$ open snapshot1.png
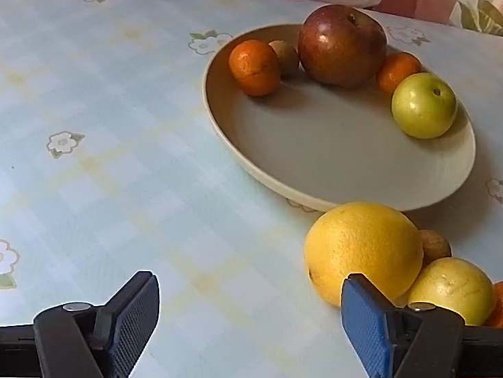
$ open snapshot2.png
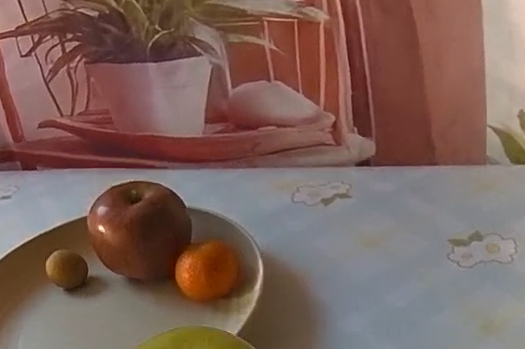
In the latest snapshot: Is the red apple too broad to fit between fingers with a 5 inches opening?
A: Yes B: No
B
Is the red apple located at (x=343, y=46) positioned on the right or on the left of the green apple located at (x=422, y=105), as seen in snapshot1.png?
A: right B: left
B
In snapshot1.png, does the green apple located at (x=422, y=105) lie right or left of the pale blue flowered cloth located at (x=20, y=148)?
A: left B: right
B
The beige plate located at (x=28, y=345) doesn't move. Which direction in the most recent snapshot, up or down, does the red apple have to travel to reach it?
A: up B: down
B
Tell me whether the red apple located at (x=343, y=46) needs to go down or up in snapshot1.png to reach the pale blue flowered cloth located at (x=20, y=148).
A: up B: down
B
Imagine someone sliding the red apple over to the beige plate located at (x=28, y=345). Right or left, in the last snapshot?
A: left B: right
A
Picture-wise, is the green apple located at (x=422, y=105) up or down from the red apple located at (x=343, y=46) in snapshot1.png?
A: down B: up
A
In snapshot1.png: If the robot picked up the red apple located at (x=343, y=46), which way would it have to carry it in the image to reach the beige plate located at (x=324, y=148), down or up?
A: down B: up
A
